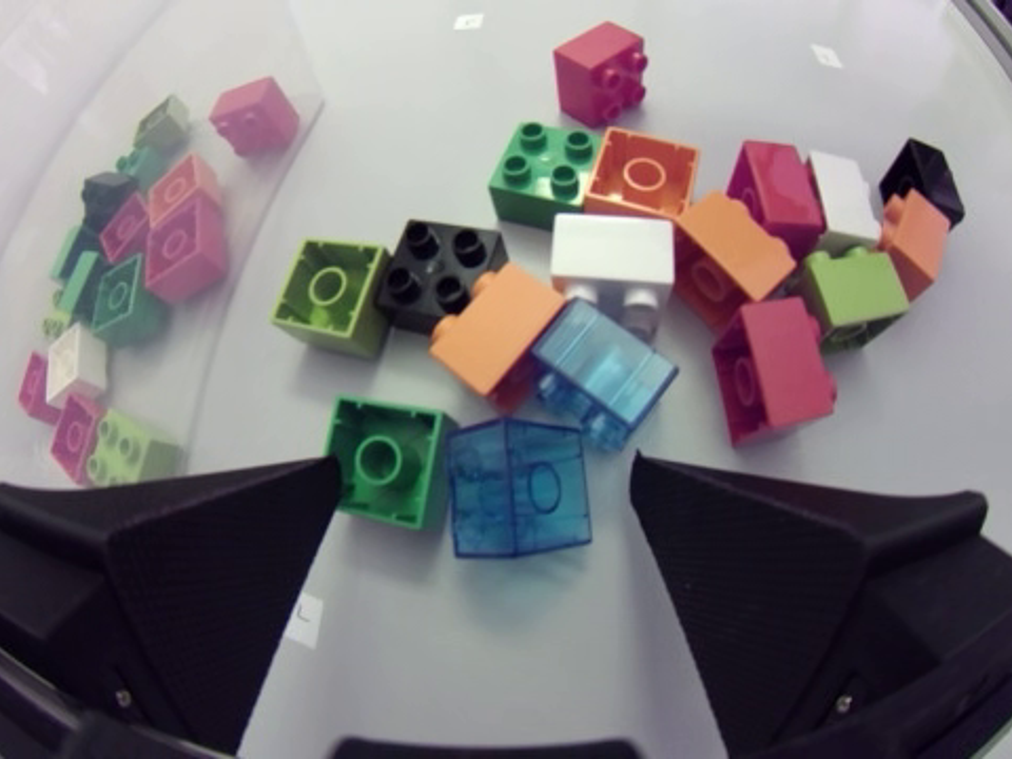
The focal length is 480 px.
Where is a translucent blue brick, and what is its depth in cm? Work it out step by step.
Location: (515, 460)
Edge pixels: (511, 417), (523, 554)
Apparent size = sqrt((523 - 511)^2 + (554 - 417)^2) = 138 px
Actual size: about 3.2 cm
Depth = focal length * actual size / apparent size = 480 * 3.2 / 138 = 11.1 cm
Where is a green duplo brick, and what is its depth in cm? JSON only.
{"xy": [542, 169], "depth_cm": 14.7}
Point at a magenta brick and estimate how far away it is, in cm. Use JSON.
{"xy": [599, 60], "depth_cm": 14.5}
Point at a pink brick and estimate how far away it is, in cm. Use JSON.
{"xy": [254, 117], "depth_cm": 16.3}
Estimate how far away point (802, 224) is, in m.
0.110
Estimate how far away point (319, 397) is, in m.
0.155
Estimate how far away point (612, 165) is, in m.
0.148
